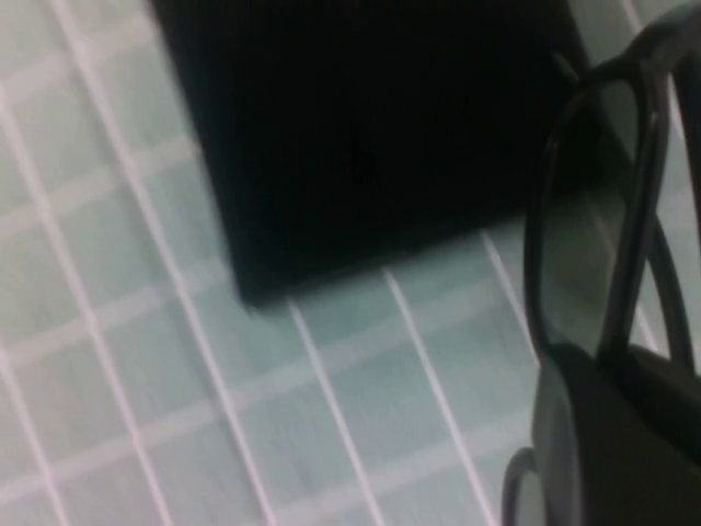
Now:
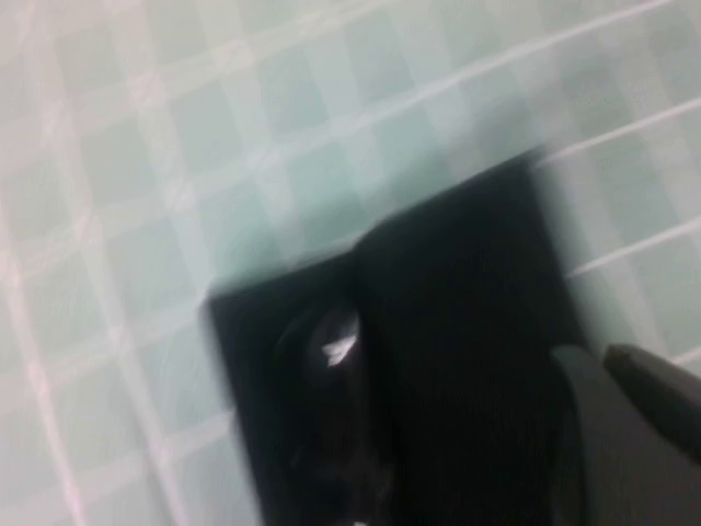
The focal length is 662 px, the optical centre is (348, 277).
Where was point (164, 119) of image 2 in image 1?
out of view
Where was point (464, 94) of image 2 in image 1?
out of view
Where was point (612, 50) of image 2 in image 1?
out of view
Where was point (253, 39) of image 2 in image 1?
out of view
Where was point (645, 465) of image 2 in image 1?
on the gripper
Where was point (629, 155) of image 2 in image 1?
out of view
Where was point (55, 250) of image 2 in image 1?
out of view
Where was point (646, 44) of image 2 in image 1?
out of view
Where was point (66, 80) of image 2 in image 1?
out of view
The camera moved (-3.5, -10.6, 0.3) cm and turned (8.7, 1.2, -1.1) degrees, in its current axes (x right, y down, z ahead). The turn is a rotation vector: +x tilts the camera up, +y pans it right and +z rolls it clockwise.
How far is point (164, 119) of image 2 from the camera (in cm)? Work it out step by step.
Same point in image 1: out of view, so can't triangulate
Depth by eye ≈ 29.5 cm
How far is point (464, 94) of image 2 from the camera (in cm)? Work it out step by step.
Same point in image 1: out of view, so can't triangulate
Depth by eye ≈ 29.1 cm
